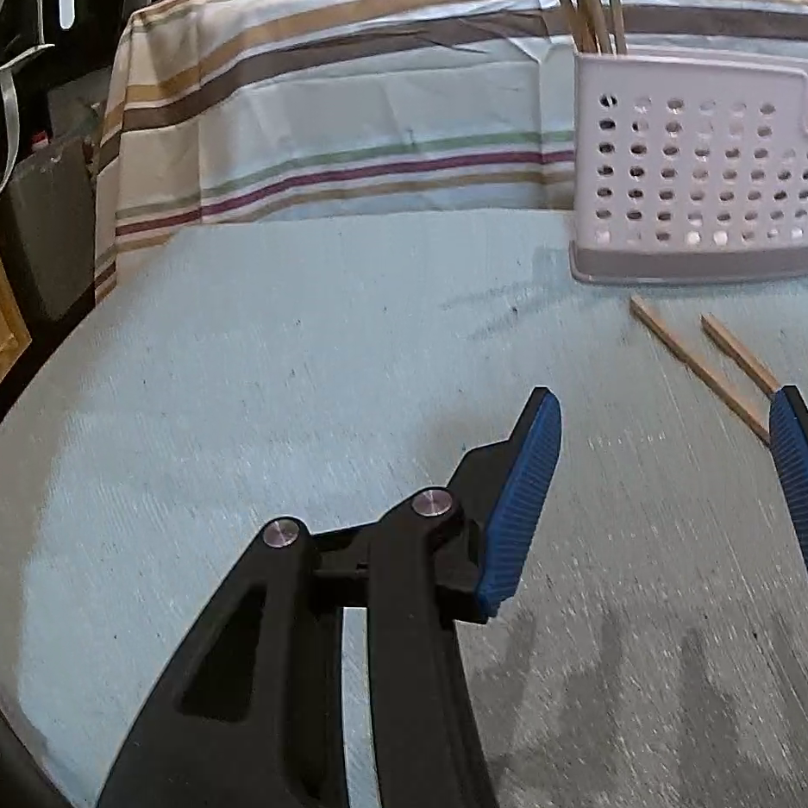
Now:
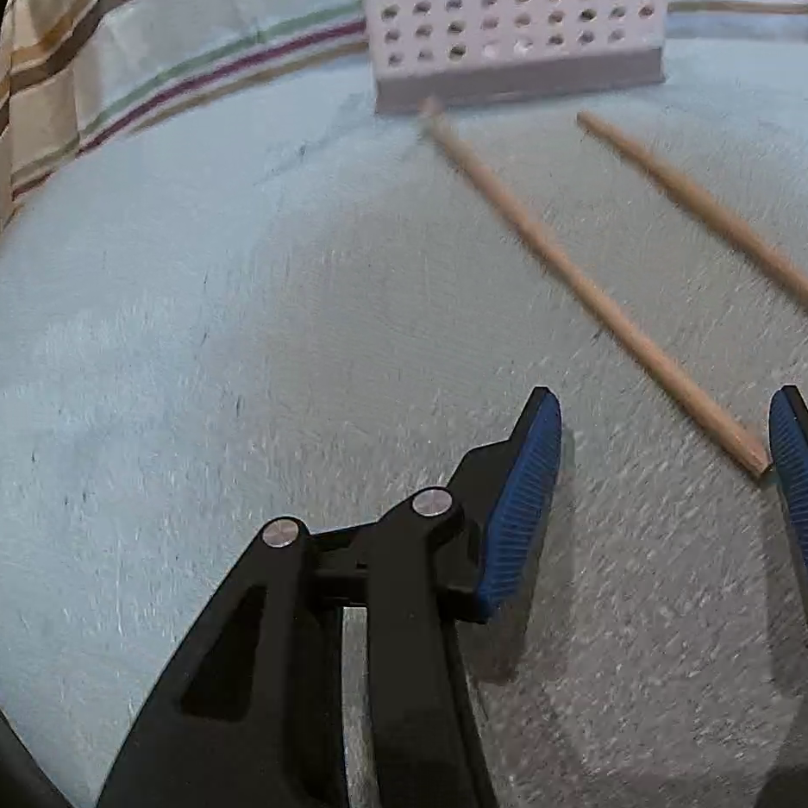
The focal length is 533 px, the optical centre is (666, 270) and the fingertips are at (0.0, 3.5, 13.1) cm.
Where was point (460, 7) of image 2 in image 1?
[672, 197]
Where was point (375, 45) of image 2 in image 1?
[584, 213]
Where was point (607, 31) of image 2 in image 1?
[790, 229]
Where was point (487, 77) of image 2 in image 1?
[685, 261]
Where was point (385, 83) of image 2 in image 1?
[588, 252]
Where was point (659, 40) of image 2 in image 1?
out of view
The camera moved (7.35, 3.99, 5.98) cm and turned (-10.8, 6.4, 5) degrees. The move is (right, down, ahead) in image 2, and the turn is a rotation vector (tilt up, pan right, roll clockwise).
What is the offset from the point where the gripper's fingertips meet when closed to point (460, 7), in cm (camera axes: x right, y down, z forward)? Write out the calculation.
Same point in image 1: (672, 197)
Lens distortion: too large to triangulate
Depth by eye ≈ 25.0 cm
Right of the camera ≈ -11.2 cm
Down from the camera ≈ -14.4 cm
Offset = (right, down, depth) − fingertips = (-11.2, -14.4, 25.0) − (0.0, 3.5, 13.1) = (-11.2, -17.9, 11.9) cm
Between the fingers? no
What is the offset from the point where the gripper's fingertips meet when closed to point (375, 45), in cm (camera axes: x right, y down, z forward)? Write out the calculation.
Same point in image 1: (584, 213)
Lens distortion: too large to triangulate
Depth by eye ≈ 24.9 cm
Right of the camera ≈ -16.5 cm
Down from the camera ≈ -12.7 cm
Offset = (right, down, depth) − fingertips = (-16.5, -12.7, 24.9) − (0.0, 3.5, 13.1) = (-16.5, -16.2, 11.8) cm
Between the fingers? no
